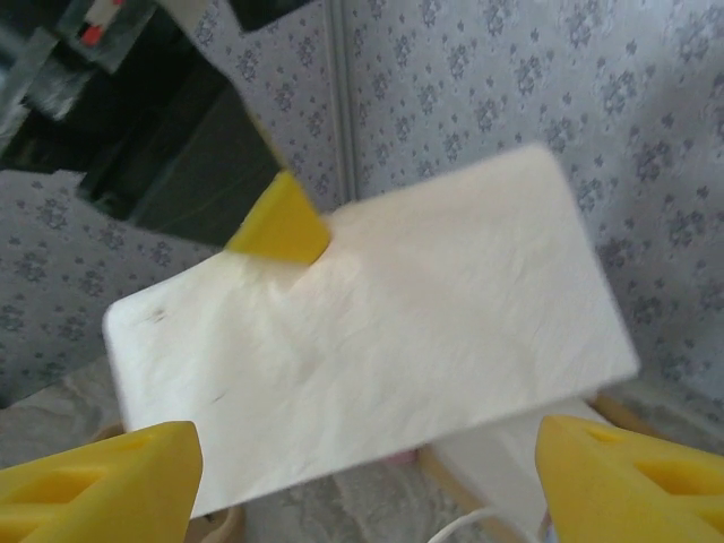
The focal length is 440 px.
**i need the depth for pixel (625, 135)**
approximately 51.1 cm

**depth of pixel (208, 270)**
approximately 18.0 cm

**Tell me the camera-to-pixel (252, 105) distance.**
approximately 74.9 cm

